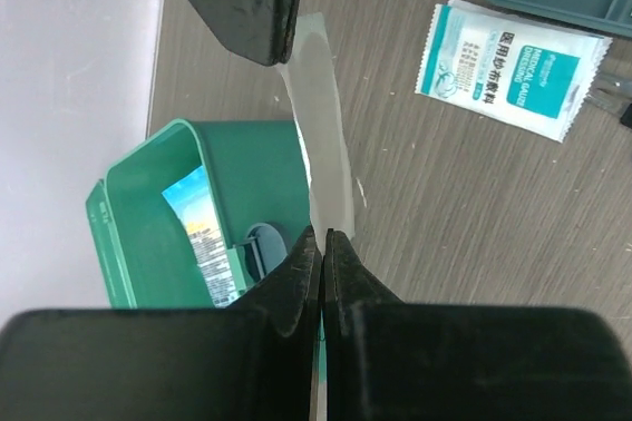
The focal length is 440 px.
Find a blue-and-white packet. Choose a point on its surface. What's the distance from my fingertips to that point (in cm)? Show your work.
Where the fingertips would meet: at (321, 235), depth ≈ 14.9 cm
Blue-and-white packet: at (524, 72), depth ≈ 25.3 cm
Forward = object depth - fingertip depth = 25.3 - 14.9 = 10.4 cm
Right of the fingertips ≈ 11.7 cm
Down from the fingertips ≈ -8.3 cm
Distance = √(forward² + right² + down²) = √(10.4² + 11.7² + (-8.3)²) = 17.7 cm
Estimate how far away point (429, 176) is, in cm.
31.7
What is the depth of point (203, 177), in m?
0.37
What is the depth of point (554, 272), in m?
0.27
